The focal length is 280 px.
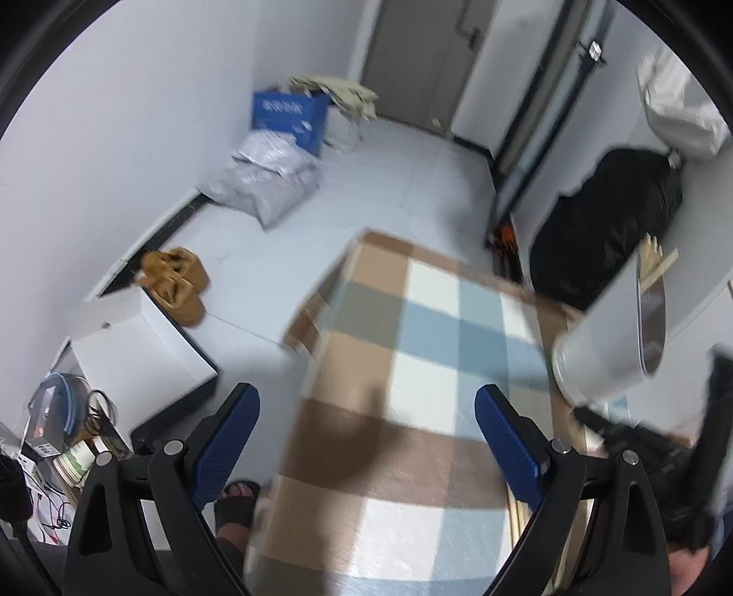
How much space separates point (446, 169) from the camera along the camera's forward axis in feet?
5.12

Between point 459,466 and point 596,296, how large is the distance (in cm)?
49.8

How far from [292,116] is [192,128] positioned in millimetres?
429

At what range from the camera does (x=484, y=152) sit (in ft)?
6.51

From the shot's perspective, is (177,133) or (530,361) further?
(177,133)

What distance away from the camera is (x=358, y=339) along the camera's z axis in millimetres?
246

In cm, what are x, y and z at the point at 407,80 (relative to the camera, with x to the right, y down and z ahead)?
(33.6, -189.0, 170.6)

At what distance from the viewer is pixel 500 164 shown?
1739mm

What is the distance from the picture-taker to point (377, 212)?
1097 mm

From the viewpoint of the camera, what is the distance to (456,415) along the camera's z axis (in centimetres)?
22.4

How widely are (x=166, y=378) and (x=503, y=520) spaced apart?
691 millimetres

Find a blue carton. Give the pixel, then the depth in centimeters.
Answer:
(289, 115), 91.6 centimeters

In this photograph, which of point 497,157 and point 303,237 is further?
point 497,157

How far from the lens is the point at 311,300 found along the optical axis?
442 millimetres

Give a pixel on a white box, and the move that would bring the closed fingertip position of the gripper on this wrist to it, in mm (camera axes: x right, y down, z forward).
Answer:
(138, 349), offset (-581, 58, 414)

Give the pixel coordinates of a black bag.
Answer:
[605, 220]

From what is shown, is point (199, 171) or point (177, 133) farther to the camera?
point (199, 171)

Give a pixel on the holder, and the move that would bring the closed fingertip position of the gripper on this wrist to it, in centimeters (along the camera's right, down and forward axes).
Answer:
(605,349), offset (23.3, 0.0, 6.9)

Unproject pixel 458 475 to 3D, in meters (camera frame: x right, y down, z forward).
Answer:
(0.074, 0.131, 0.192)

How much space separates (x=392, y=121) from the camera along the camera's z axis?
1996 mm

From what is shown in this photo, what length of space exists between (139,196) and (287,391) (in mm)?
721
